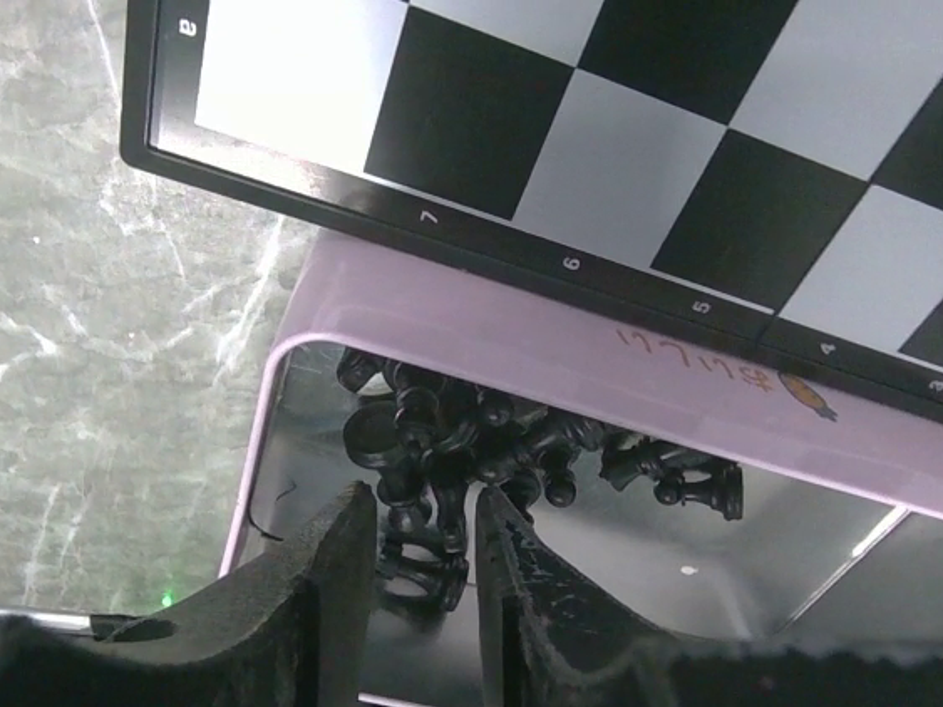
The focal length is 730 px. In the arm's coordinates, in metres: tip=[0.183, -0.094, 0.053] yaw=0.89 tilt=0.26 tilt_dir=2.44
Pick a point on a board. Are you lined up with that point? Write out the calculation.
Board: pixel (838, 185)
Going straight down, the gripper lands at: (429, 394)
Gap right in the image ≈ 0.082 m
Gap up in the image ≈ 0.054 m
Image right, in the arm's axes = (cos(yaw), sin(yaw)) = (cos(0.89), sin(0.89)) = (0.629, 0.777)
Image up, in the arm's axes = (-sin(yaw), cos(yaw)) = (-0.777, 0.629)
Move = gap right × image right + gap up × image up = 0.082 × (0.629, 0.777) + 0.054 × (-0.777, 0.629) = (0.010, 0.098) m
New position = tip + move = (0.183, -0.094) + (0.010, 0.098) = (0.193, 0.004) m
Length of the move = √(0.010² + 0.098²) = 0.099 m
Lined up (within 0.02 m)? 0.099 ≥ 0.02, so no
